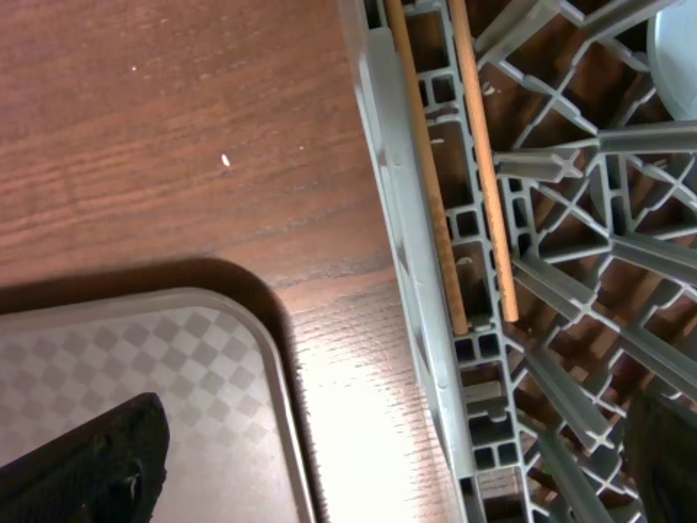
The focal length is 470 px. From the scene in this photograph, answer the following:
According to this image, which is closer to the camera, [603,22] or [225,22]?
[603,22]

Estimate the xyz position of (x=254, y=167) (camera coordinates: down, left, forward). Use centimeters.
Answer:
(-5.0, 4.9, 25.5)

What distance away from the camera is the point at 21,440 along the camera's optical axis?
29.3cm

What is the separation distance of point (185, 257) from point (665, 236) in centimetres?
25.7

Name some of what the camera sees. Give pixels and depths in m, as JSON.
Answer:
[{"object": "wooden chopsticks", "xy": [487, 170], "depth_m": 0.220}]

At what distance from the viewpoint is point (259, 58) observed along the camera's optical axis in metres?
0.243

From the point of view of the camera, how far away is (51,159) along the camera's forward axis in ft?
0.855

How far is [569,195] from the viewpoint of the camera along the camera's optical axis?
0.226 meters

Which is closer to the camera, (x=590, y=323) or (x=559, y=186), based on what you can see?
(x=559, y=186)

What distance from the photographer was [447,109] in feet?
0.731

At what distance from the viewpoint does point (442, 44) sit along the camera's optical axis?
227mm

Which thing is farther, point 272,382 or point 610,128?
point 272,382

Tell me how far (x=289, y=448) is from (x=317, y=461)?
20 millimetres

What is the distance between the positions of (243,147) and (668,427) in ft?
0.741

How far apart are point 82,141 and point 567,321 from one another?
0.898ft

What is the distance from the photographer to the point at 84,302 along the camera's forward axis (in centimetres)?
27.1

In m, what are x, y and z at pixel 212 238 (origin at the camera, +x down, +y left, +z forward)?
(-0.012, 0.074, 0.264)

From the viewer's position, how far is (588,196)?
0.234 m
